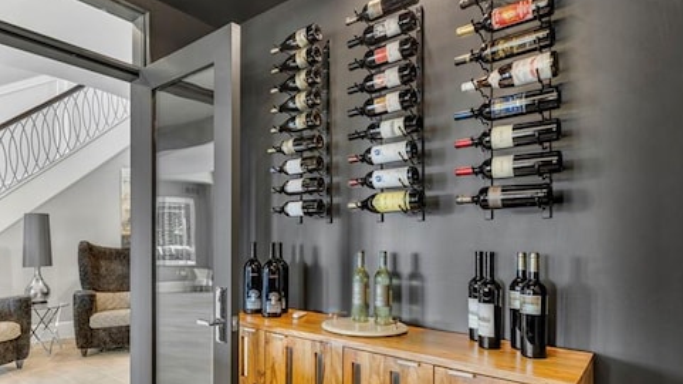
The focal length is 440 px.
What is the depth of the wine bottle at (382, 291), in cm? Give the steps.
Opposite edges: (381, 250), (383, 324)
True size ≈ 34.3 cm
Size in the image = √((383 - 381)² + (324 - 250)²) = 74 px
Depth = focal length × true size / size in the image = 440 × 34.3 / 74 = 203.9 cm
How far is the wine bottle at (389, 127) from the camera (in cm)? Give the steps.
Opposite edges: (347, 137), (422, 122)
True size ≈ 35.8 cm
Size in the image = √((422 - 347)² + (137 - 122)²) = 76 px
Depth = focal length × true size / size in the image = 440 × 35.8 / 76 = 207.3 cm
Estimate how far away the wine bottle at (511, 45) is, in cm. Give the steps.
Opposite edges: (454, 61), (555, 34)
True size ≈ 41.0 cm
Size in the image = √((555 - 454)² + (61 - 34)²) = 105 px
Depth = focal length × true size / size in the image = 440 × 41.0 / 105 = 171.8 cm
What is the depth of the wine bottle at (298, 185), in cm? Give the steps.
Opposite edges: (271, 189), (326, 184)
True size ≈ 30.8 cm
Size in the image = √((326 - 271)² + (189 - 184)²) = 55 px
Depth = focal length × true size / size in the image = 440 × 30.8 / 55 = 246.4 cm
